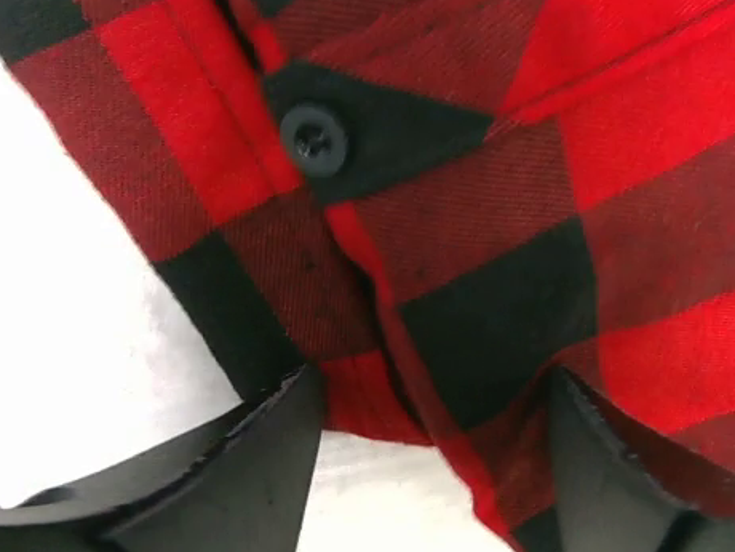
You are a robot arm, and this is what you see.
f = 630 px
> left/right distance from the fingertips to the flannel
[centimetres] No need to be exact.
5 to the right
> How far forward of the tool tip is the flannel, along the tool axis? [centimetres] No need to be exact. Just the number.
3
